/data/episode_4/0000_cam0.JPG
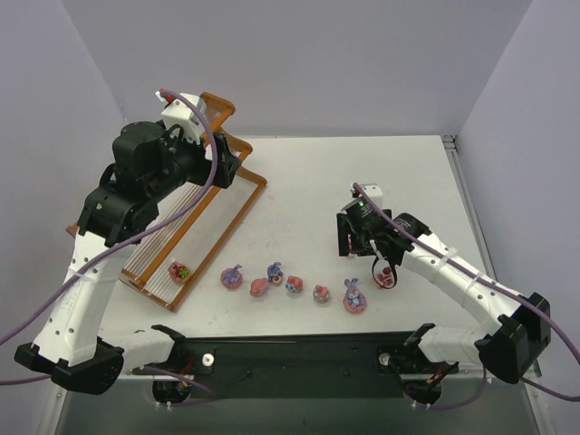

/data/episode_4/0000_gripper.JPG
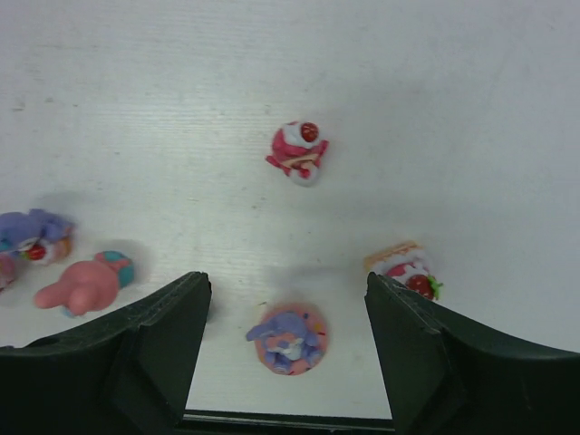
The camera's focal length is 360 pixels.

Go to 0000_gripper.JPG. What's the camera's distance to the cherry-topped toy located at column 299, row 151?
Roughly 24.4 cm from the viewpoint.
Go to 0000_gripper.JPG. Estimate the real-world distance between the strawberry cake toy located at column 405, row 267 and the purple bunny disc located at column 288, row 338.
Just about 10.3 cm.
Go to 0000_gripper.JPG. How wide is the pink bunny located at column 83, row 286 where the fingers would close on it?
Somewhere near 3.8 cm.
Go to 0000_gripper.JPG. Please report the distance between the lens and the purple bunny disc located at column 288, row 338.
It's 27.0 cm away.
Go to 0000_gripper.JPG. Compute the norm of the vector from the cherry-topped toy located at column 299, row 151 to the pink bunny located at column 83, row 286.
Roughly 18.4 cm.
